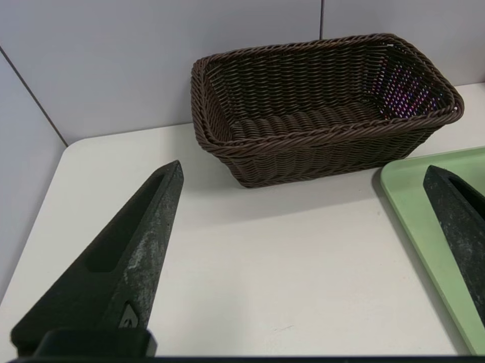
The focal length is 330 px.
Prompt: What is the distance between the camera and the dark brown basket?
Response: 509 mm

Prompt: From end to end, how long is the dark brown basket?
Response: 298 mm

